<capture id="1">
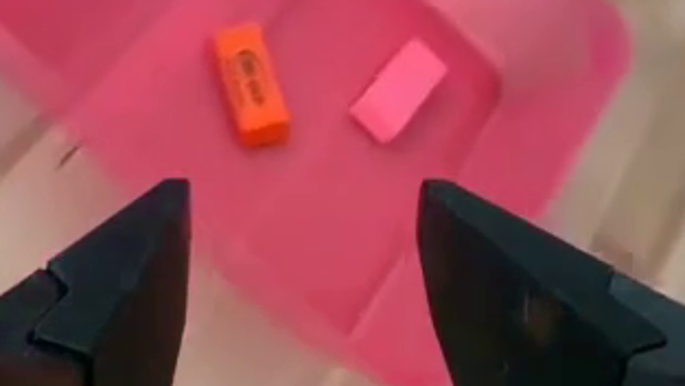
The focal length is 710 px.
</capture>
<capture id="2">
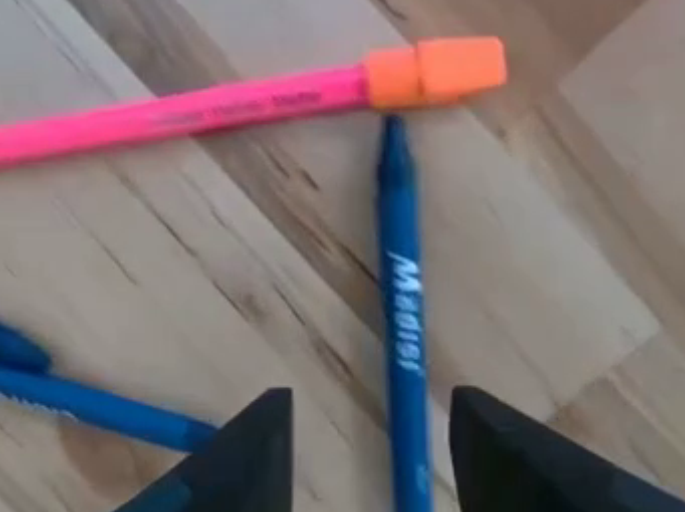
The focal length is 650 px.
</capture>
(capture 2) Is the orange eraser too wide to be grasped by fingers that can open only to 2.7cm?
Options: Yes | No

No

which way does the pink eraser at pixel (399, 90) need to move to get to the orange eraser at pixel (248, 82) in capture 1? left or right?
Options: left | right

left

